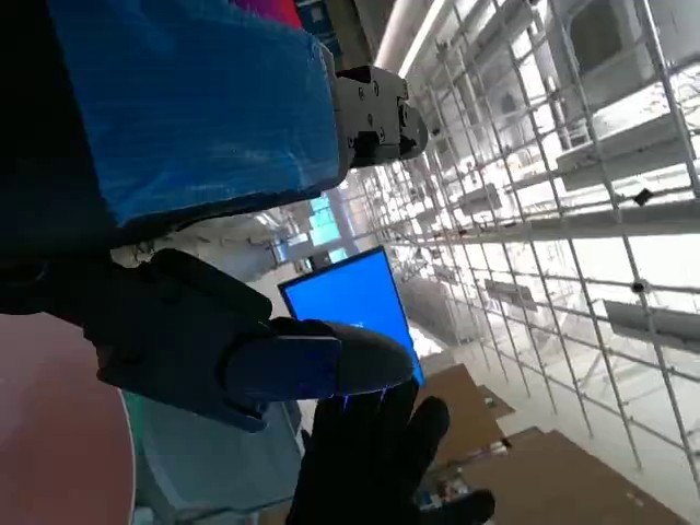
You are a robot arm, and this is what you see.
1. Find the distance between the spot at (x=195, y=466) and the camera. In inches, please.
40.4 inches
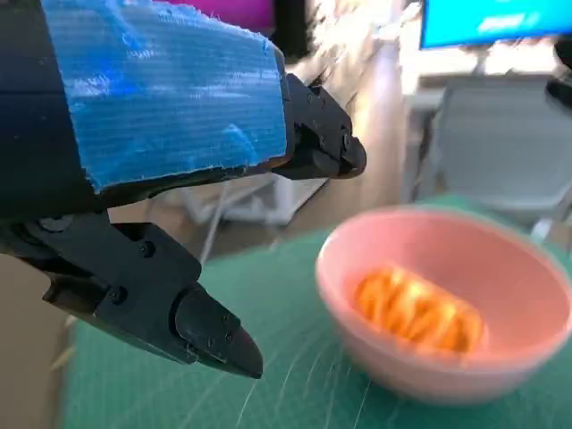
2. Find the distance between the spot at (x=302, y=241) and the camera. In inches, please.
19.6 inches
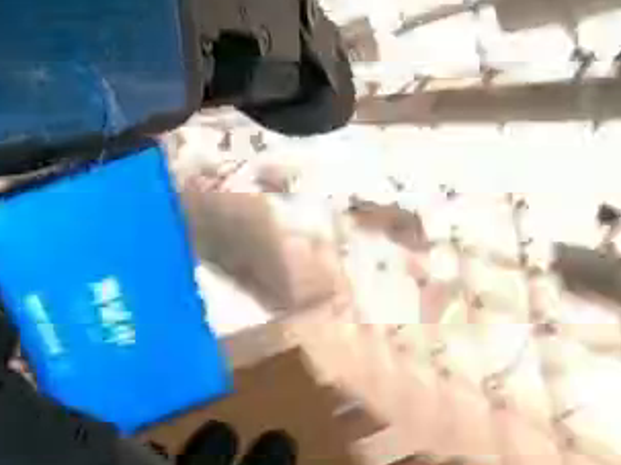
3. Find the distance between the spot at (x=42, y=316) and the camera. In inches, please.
44.0 inches
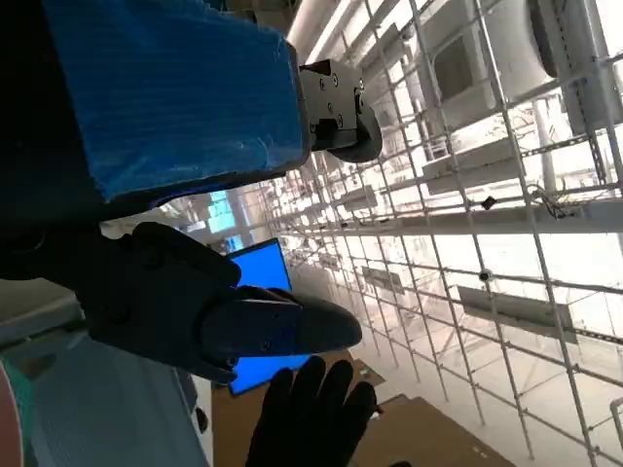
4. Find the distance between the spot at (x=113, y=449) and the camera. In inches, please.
36.1 inches
